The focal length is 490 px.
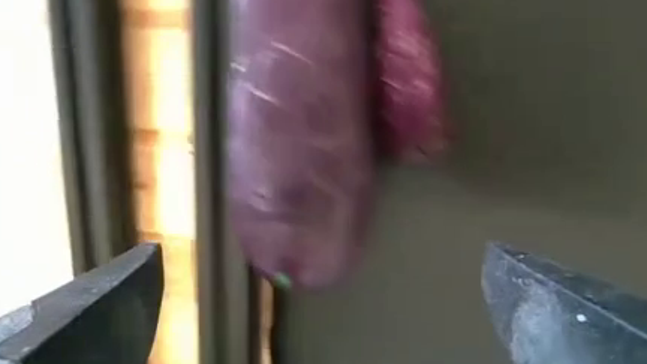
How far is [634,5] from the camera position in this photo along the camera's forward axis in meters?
0.146

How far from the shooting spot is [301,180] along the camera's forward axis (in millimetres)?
137

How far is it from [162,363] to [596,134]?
0.185m

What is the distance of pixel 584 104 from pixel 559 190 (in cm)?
2.8

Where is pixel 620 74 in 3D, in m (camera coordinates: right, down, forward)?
(0.088, -0.032, 0.151)

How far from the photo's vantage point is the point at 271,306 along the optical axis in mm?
196

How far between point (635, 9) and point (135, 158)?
171 millimetres

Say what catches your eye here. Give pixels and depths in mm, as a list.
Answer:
- purple eggplant (300, 101): 133 mm

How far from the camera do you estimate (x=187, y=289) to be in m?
0.191

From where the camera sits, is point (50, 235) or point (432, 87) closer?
point (432, 87)

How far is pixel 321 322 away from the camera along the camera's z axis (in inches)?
7.59

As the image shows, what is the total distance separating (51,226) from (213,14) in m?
0.115

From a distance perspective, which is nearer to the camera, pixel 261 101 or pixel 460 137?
pixel 261 101

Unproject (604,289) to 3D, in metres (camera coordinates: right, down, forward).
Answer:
(0.046, 0.018, 0.084)

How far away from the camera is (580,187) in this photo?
0.161 metres

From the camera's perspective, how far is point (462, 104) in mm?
162

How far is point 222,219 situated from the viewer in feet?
0.579
